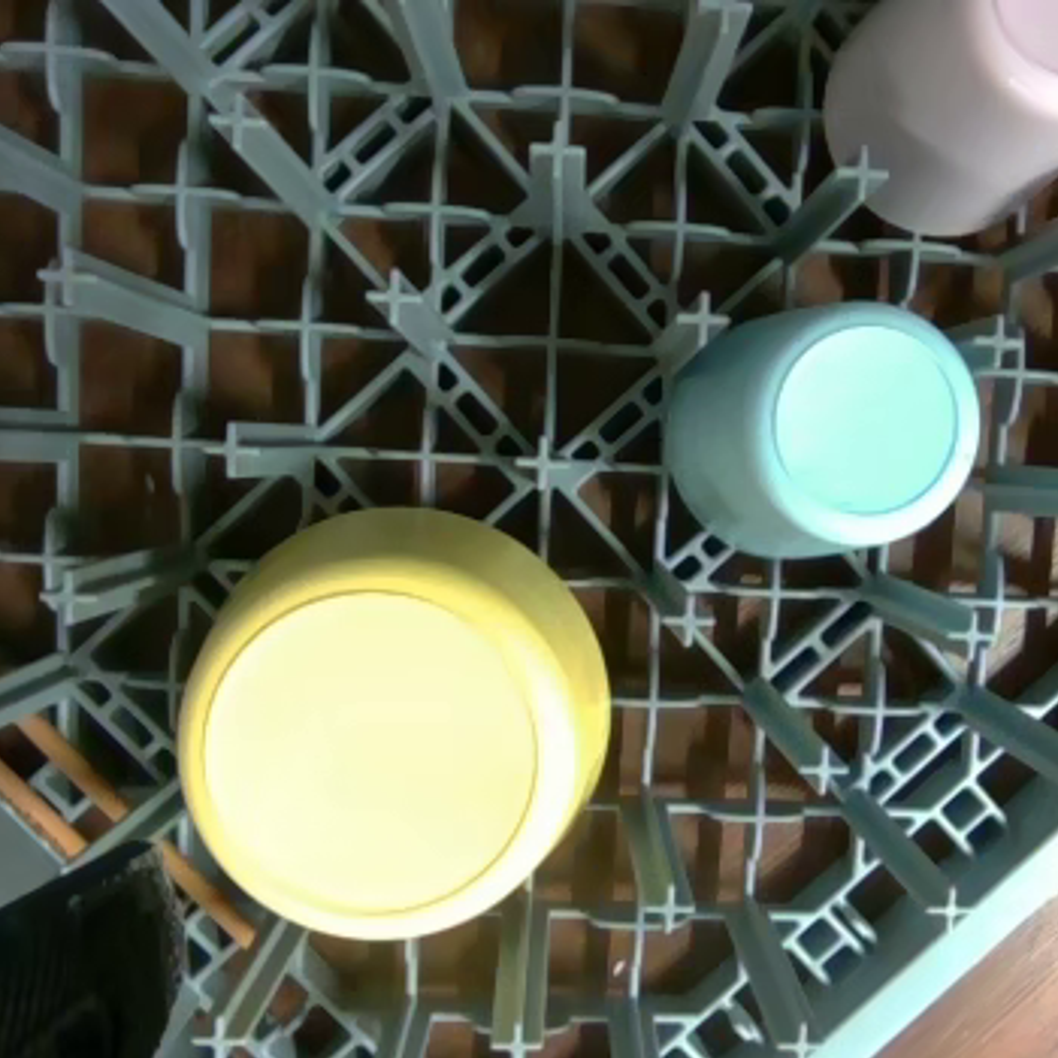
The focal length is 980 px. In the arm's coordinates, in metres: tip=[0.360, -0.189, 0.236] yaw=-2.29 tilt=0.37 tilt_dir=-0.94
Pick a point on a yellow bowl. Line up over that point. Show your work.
Yellow bowl: at (394, 696)
Spot straight below the gripper: (586, 620)
Error right in the picture ~ -0.048 m
Error up in the picture ~ -0.012 m
Picture right, in the arm's axes = (cos(yaw), sin(yaw)) = (cos(-2.29), sin(-2.29)) = (-0.659, -0.752)
Picture up, in the arm's axes = (-sin(yaw), cos(yaw)) = (0.752, -0.659)
Move = error right * picture right + error up * picture up = -0.048 * (-0.659, -0.752) + (-0.012) * (0.752, -0.659) = (0.023, 0.044) m
Target = tip + move = (0.360, -0.189) + (0.023, 0.044) = (0.383, -0.145) m
Distance to move = sqrt(0.023**2 + 0.044**2) = 0.050 m
Lined up to begin with (within 0.02 m)? 0.050 >= 0.02, so no
